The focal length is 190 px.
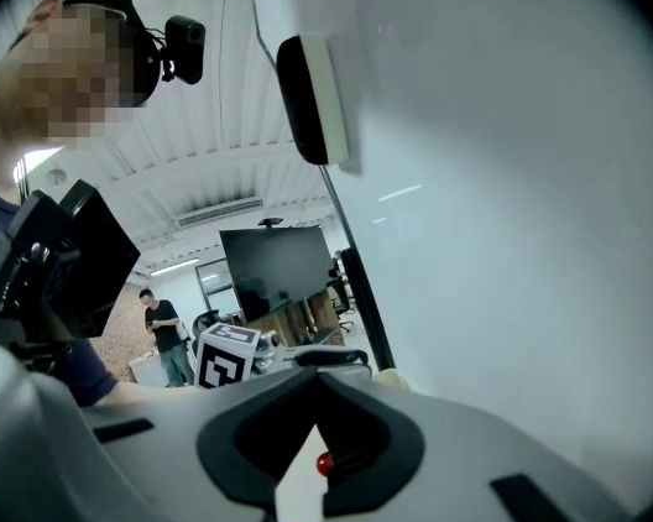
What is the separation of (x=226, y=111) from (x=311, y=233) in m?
1.534

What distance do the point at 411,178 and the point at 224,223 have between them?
3456mm

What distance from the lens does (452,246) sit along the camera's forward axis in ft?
0.260

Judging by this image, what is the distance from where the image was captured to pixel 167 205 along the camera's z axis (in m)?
2.245

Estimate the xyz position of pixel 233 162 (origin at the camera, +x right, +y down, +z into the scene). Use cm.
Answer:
(-108.5, -117.7, 192.9)

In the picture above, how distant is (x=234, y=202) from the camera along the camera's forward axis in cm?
275.1

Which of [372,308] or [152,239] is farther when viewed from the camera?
[152,239]

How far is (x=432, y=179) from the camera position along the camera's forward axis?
3.03 inches

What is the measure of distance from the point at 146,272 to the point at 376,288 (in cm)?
479.9

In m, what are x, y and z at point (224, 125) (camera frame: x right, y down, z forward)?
(-1.036, -1.429, 1.560)

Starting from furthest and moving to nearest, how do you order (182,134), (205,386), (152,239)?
(152,239) > (182,134) > (205,386)

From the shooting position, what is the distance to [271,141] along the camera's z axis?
210.7cm

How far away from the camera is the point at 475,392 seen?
7.7cm

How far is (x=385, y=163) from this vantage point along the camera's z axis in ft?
0.350

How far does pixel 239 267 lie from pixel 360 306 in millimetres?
1238

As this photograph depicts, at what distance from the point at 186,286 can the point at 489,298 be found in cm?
461.6

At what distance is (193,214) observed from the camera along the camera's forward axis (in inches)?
97.60

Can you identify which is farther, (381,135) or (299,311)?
(299,311)

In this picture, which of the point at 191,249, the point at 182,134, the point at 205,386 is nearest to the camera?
the point at 205,386

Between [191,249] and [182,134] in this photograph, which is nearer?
[182,134]

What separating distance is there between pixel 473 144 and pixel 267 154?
8.345 ft

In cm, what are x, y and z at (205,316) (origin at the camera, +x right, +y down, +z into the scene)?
(-93.8, 42.0, 125.0)

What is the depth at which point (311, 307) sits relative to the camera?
199.9cm
